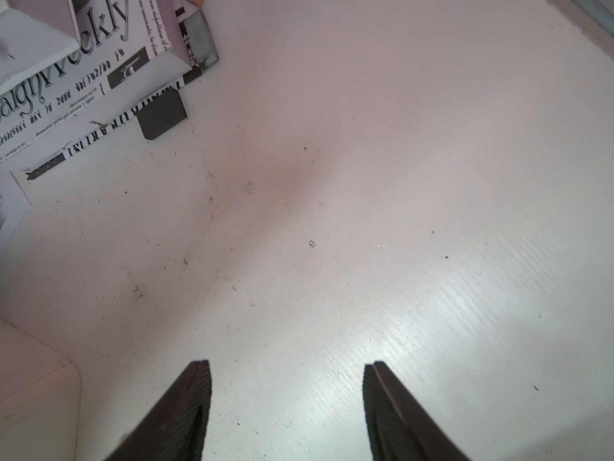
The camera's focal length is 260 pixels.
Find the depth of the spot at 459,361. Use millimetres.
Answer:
Around 202mm
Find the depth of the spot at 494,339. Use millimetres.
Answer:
Around 195mm
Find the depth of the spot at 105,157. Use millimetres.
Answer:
Around 254mm
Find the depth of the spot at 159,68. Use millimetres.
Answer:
Around 202mm
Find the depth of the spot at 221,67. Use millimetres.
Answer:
Around 217mm
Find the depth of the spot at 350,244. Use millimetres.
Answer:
Around 210mm
